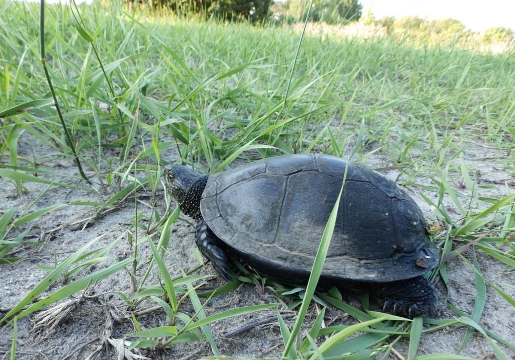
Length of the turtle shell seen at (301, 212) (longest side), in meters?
0.160 m
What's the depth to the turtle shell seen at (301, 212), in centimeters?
25.1 cm
